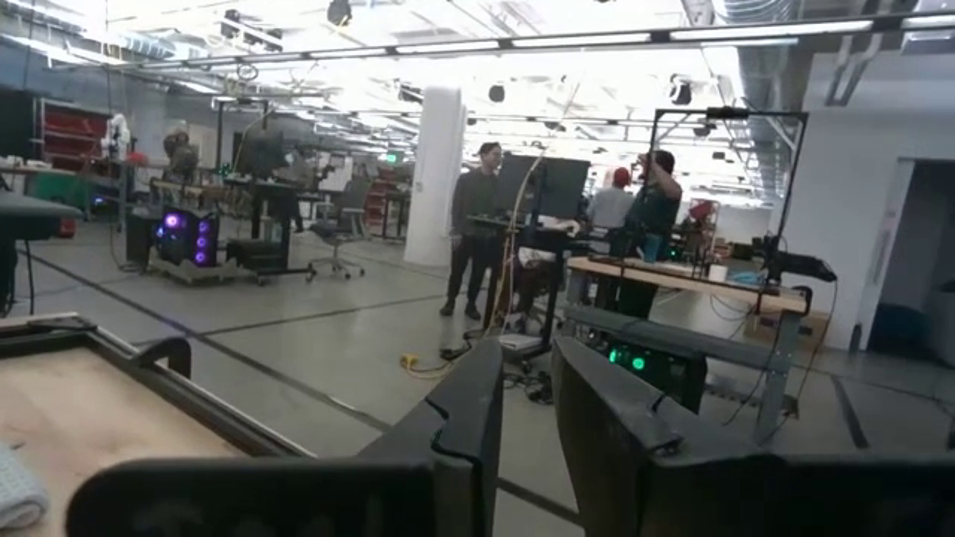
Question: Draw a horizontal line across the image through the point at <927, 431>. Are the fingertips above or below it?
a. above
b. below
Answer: a

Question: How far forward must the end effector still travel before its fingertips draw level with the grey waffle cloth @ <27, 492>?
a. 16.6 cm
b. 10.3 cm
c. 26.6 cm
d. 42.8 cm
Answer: a

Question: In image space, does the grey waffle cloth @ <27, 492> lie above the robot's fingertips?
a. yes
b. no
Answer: b

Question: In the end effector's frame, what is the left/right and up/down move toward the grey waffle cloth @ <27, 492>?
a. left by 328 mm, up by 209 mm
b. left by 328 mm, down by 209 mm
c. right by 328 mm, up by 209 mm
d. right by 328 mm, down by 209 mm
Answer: b

